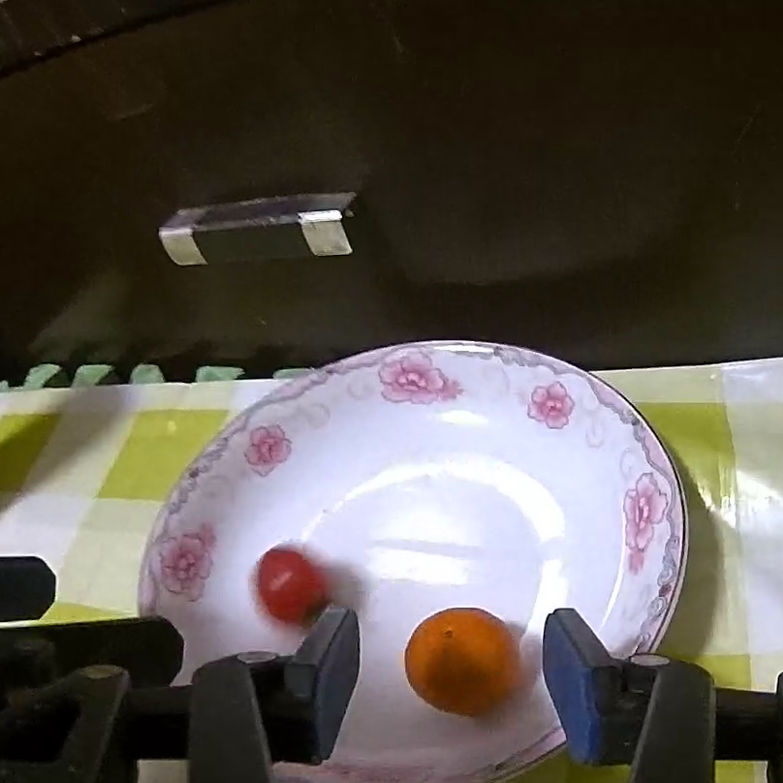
1. If you nudge a selection box from the small red tomato near 294,590 to the small orange near 460,656 on this image using arrow keys, do you press right or left?
A: left B: right
B
2. Which way, right or left, would the small orange near 460,656 travel in the picture if someone kicked it straight away from the small red tomato near 294,590?
A: right B: left
A
